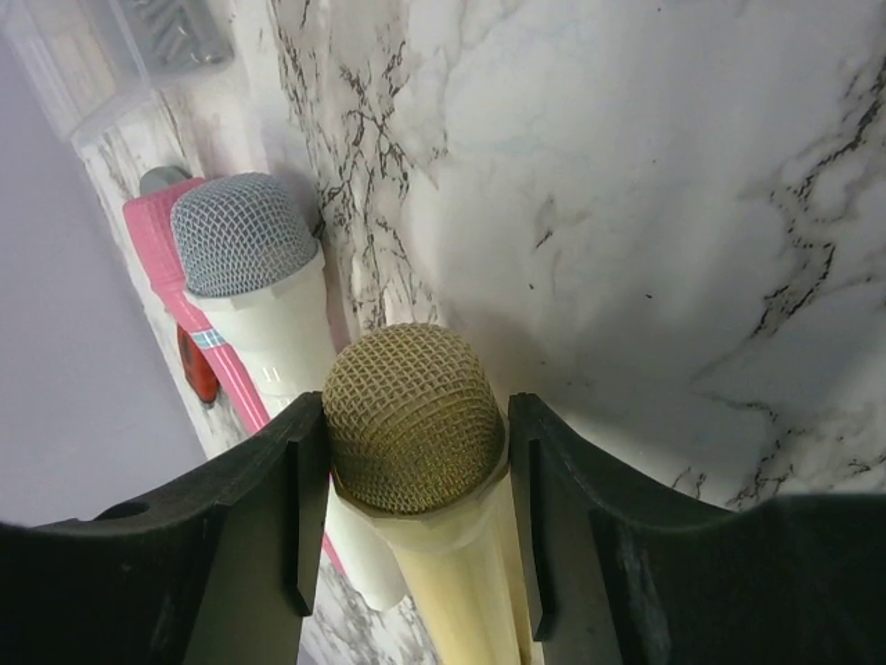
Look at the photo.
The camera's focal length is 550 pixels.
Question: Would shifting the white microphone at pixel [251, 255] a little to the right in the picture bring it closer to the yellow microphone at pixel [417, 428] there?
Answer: yes

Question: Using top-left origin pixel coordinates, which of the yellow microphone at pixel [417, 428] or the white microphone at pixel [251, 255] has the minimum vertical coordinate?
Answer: the white microphone

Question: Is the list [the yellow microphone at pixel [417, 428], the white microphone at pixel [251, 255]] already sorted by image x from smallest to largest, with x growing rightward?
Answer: no

